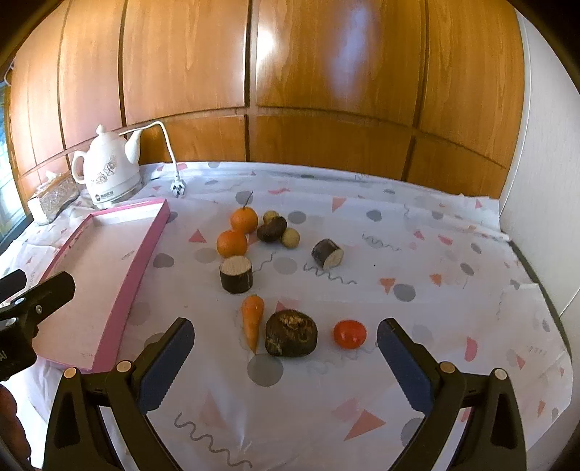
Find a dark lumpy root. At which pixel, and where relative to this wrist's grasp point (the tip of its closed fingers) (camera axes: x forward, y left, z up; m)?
(291, 333), offset (0.048, -0.005, -0.030)

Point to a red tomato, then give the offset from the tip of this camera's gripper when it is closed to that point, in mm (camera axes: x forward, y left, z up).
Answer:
(349, 333), offset (56, -57, -36)

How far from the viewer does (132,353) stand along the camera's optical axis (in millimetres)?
161

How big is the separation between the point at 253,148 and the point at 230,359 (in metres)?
0.46

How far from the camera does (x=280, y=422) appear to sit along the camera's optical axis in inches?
5.26

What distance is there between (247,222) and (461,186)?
0.57 meters

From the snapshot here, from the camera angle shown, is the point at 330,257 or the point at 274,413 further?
the point at 330,257

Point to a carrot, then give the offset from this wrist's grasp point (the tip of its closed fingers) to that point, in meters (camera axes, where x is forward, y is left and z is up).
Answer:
(251, 317), offset (0.068, 0.032, -0.023)

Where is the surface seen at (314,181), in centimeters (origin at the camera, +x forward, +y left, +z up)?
(46.4, -6.4, 15.4)

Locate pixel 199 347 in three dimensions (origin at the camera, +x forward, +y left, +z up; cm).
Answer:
(18.0, 7.8, -8.6)

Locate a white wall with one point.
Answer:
[544, 180]

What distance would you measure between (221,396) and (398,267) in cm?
26.7

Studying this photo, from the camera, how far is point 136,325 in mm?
184

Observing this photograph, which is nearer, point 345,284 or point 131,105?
point 345,284

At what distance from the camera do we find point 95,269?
0.24 metres

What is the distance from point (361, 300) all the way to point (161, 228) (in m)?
0.30

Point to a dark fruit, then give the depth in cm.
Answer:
[272,229], 29.4 cm

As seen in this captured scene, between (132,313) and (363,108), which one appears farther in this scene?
(363,108)

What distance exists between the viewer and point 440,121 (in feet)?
1.20

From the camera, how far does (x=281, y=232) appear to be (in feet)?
0.97

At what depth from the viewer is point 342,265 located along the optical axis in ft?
0.93

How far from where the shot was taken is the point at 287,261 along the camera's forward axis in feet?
0.93
